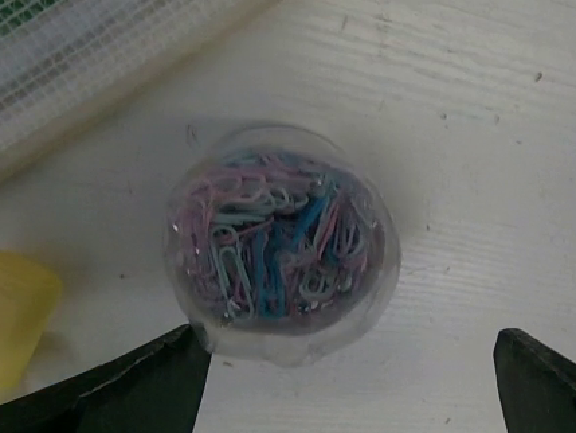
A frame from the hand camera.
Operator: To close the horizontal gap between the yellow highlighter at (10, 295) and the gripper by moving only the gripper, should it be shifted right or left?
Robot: left
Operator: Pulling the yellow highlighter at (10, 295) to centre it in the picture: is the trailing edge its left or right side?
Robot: left
